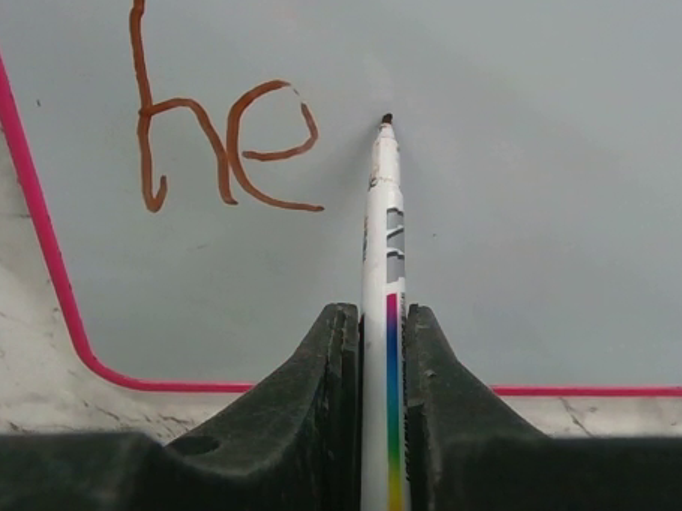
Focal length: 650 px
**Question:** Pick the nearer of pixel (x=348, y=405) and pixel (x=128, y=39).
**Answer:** pixel (x=348, y=405)

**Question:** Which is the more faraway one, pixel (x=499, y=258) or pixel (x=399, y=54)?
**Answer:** pixel (x=499, y=258)

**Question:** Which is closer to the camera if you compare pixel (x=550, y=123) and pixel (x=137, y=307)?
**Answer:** pixel (x=550, y=123)

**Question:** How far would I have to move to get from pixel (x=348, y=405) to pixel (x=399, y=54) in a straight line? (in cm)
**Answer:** 11.3

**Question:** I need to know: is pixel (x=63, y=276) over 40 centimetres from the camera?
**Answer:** no

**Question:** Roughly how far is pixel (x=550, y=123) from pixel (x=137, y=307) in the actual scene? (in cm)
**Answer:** 16.1

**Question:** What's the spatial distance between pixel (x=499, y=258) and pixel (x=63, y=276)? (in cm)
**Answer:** 15.4

